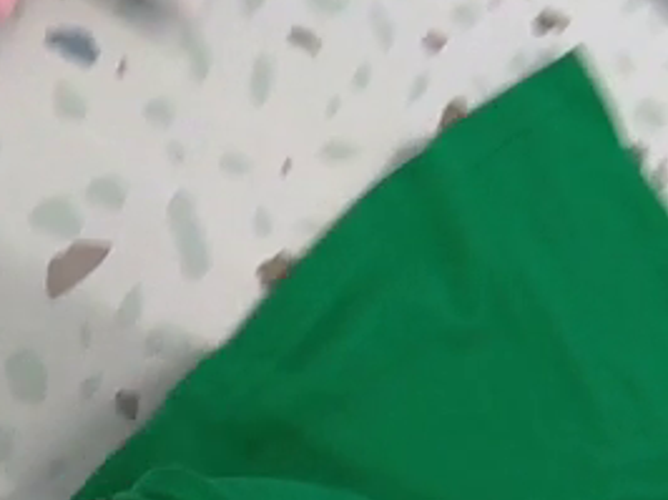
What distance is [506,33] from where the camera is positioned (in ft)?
1.510

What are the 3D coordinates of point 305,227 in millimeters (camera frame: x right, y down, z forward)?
(-12, -8, 378)

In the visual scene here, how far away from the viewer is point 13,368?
11.94 inches

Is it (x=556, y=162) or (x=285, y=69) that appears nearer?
(x=285, y=69)

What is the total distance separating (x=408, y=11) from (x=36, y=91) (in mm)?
170

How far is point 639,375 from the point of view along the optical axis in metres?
0.451

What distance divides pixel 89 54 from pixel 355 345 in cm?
14.3

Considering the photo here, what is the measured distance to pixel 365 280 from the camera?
384 millimetres

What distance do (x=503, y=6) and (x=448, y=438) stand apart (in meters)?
0.197

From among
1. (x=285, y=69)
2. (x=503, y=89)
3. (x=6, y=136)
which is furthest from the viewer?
(x=503, y=89)

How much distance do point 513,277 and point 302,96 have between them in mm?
116

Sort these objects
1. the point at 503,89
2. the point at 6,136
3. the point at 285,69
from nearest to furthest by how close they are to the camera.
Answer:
the point at 6,136 < the point at 285,69 < the point at 503,89

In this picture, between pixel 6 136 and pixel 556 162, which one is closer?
pixel 6 136

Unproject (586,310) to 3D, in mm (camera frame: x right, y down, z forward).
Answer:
(107, 27, 443)

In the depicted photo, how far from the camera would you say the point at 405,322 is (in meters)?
0.388

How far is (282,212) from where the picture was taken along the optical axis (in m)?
0.374

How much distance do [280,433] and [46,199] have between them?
0.116 m

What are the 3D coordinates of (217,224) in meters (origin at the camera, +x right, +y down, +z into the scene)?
(-0.043, -0.009, 0.357)

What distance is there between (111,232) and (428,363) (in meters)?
0.136

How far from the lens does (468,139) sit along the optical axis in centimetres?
43.0

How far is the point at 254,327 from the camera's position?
35.4cm

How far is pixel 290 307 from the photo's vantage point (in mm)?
363
